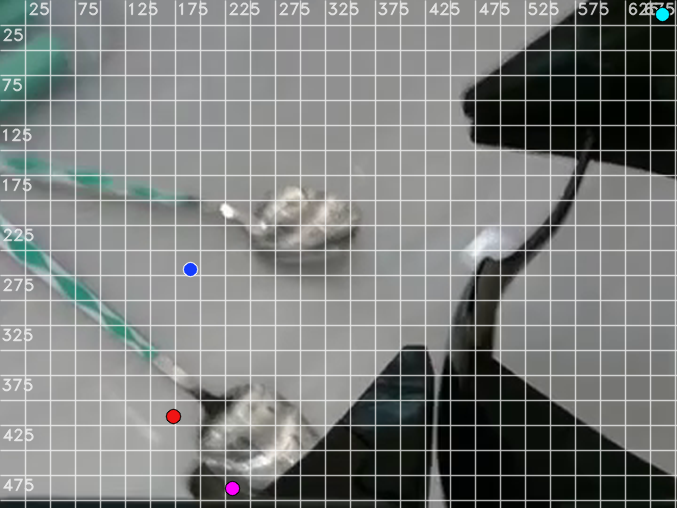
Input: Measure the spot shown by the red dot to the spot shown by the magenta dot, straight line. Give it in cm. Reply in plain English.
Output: Measured in 3D, the distance from the spot shown by the red dot to the spot shown by the magenta dot is 4.0 centimetres.
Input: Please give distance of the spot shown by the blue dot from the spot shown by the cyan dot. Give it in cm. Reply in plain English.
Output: Between the spot shown by the blue dot and the spot shown by the cyan dot, the distance is 20.0 centimetres.
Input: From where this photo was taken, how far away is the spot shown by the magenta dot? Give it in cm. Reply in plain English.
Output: Measured from the camera, the spot shown by the magenta dot is 21.7 centimetres away.
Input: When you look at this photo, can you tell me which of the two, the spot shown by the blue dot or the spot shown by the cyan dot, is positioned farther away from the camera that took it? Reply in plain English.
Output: Of the spot shown by the blue dot and the spot shown by the cyan dot, the one sitting further away is the spot shown by the blue dot.
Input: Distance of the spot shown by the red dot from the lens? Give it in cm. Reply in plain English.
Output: The spot shown by the red dot appears at a camera distance of 24.0 centimetres.
